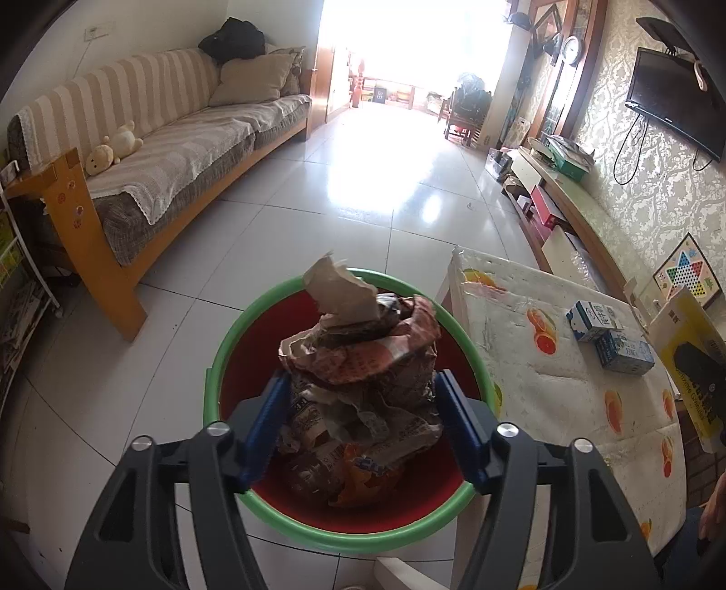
Operator: depth from camera for point (x=288, y=85)
Robot: It's about 4 feet away.
Operator: Which of these is closer to the viewer: point (x=596, y=314) or point (x=569, y=147)?
Robot: Should be point (x=596, y=314).
Operator: Point (x=357, y=108) closer than point (x=541, y=446)?
Robot: no
Operator: Of point (x=294, y=147) and point (x=488, y=234), which is a longer way from the camera?
Robot: My answer is point (x=294, y=147).
Operator: So how far is point (x=288, y=85) from point (x=569, y=147)?
Robot: My estimate is 6 feet.
